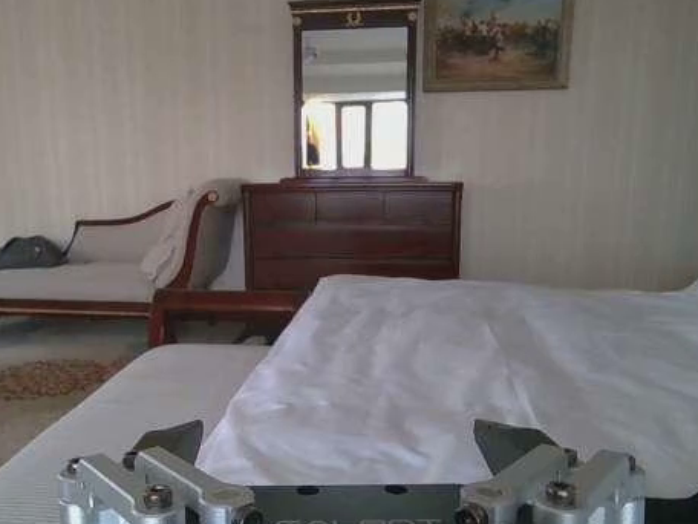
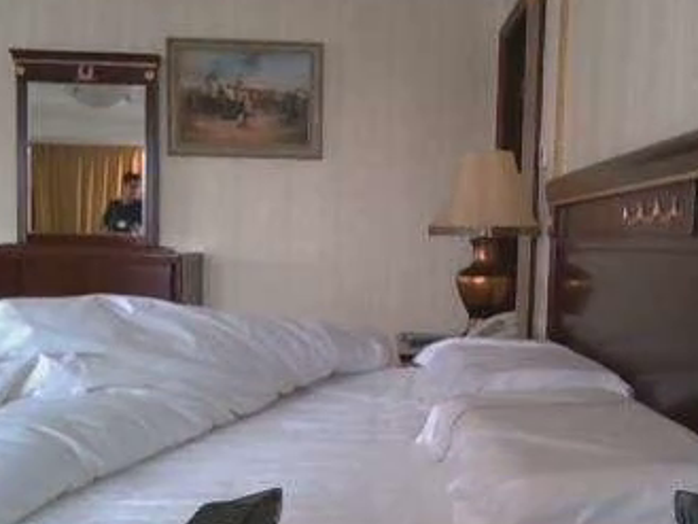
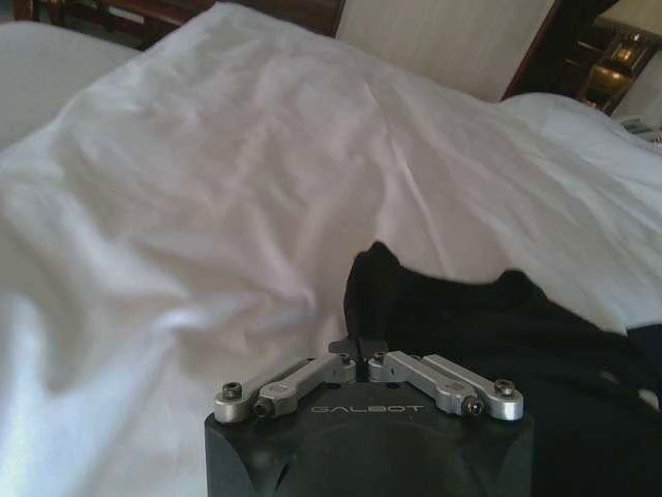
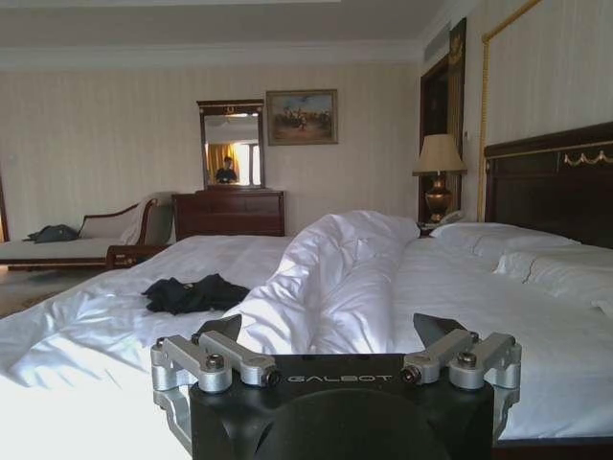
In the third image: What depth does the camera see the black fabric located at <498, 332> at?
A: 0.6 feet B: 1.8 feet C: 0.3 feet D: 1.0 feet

D

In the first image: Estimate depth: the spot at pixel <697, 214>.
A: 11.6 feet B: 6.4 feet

A

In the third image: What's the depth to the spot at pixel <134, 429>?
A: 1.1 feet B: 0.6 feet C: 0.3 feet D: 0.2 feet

B

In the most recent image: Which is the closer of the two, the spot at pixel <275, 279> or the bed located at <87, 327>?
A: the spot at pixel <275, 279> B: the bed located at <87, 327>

A

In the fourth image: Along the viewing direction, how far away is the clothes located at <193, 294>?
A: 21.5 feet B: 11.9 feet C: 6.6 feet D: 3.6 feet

D

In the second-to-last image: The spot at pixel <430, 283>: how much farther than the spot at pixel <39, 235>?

0.2 feet.

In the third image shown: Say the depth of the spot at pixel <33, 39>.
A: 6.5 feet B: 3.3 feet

B

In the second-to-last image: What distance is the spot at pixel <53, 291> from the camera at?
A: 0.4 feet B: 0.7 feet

B

